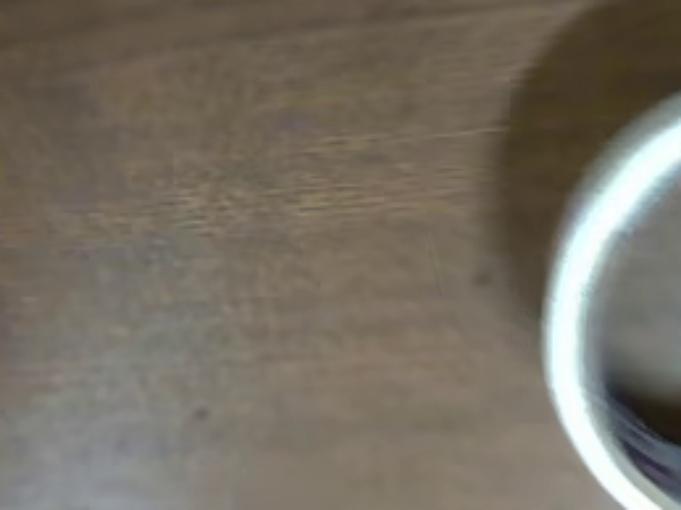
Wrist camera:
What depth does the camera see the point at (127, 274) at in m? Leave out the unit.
0.184
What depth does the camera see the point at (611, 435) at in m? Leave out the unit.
0.161
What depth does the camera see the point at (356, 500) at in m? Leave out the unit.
0.188
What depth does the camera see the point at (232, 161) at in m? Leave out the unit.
0.171
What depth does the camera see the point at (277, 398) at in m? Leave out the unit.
0.185
